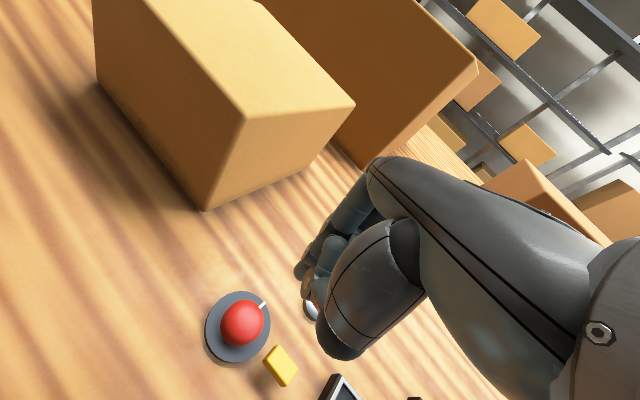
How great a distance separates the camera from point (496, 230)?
62 millimetres

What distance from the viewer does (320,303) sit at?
123 millimetres

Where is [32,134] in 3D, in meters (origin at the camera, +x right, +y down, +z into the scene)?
(-0.413, -0.094, 0.338)

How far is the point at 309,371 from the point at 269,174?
347 mm

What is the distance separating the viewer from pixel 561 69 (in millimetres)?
2353

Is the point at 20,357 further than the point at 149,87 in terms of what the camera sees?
No

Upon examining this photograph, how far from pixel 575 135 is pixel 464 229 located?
3623 millimetres

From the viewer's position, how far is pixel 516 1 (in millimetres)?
2353

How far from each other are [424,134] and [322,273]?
5.662 feet

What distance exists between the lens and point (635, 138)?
2257mm

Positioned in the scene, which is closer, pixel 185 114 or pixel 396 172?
pixel 396 172

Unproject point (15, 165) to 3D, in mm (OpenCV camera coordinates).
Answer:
(-398, -45, 307)

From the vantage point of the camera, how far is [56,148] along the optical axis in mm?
345

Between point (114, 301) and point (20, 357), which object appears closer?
point (20, 357)

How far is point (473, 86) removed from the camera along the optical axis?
2274mm

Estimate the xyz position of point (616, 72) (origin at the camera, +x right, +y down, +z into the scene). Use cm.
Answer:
(274.6, -118.1, 218.0)

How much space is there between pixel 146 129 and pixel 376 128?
586 millimetres

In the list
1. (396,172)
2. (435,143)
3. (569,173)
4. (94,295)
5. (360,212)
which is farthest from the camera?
(569,173)

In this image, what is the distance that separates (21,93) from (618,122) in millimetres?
3901

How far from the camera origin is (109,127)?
40.8cm

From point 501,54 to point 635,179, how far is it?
1.907 metres

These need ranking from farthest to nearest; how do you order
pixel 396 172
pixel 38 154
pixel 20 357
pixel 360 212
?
pixel 38 154 → pixel 20 357 → pixel 360 212 → pixel 396 172

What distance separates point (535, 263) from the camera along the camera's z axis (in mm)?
52
